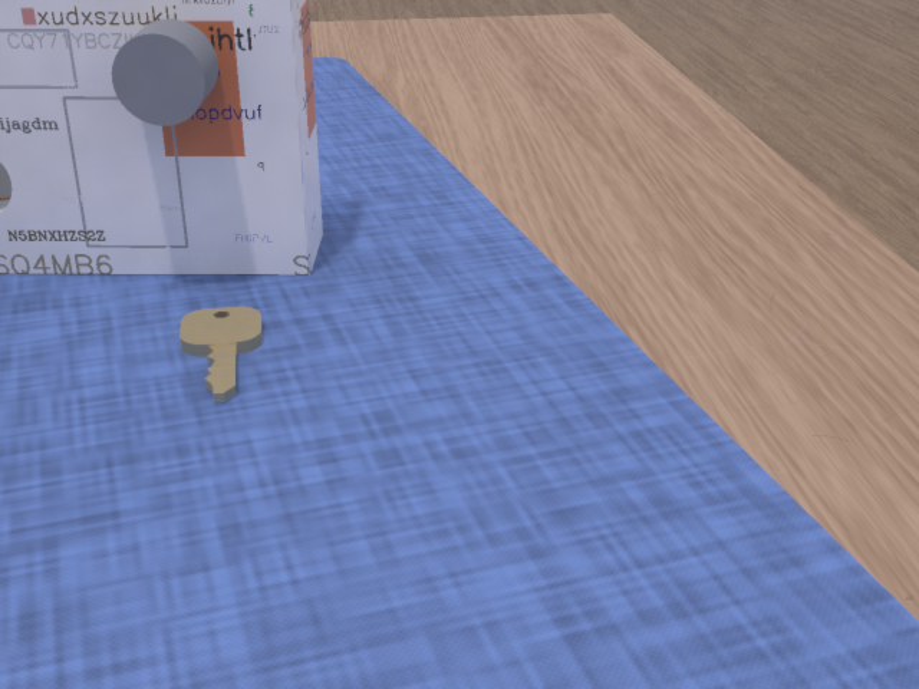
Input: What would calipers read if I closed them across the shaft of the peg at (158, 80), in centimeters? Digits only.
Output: 2
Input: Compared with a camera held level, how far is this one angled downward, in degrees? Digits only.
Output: 28
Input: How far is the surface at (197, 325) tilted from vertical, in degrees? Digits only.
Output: 90
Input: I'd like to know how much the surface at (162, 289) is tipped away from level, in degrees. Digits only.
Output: 0
